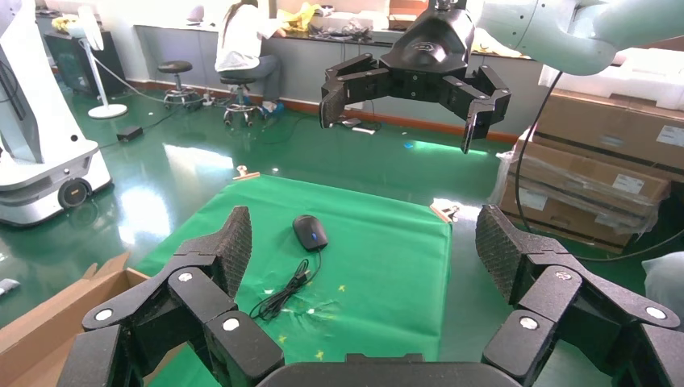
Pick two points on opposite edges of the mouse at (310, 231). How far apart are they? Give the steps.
Physical size ≈ 5.4 cm
Edge pixels: (298, 238), (322, 226)
Size in pixels = √((322 − 298)² + (238 − 226)²) = 27 px
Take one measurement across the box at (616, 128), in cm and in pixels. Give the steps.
Physical size ≈ 28.2 cm
Edge pixels: (607, 162), (626, 97)
Size in pixels = √((626 − 607)² + (162 − 97)²) = 68 px
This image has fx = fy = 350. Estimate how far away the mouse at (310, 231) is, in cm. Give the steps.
Distance = focal length × physical size ÷ size in pixels = 350 × 5.4 ÷ 27 = 70.0 cm
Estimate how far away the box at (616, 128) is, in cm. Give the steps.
Distance = focal length × physical size ÷ size in pixels = 350 × 28.2 ÷ 68 = 145.1 cm
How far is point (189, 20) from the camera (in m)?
3.678
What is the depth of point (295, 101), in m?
3.498
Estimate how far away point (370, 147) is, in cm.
280.5
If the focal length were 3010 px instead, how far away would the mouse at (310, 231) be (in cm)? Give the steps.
Distance = focal length × physical size ÷ size in pixels = 3010 × 5.4 ÷ 27 = 602.0 cm
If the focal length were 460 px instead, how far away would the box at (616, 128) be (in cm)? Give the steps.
Distance = focal length × physical size ÷ size in pixels = 460 × 28.2 ÷ 68 = 190.8 cm
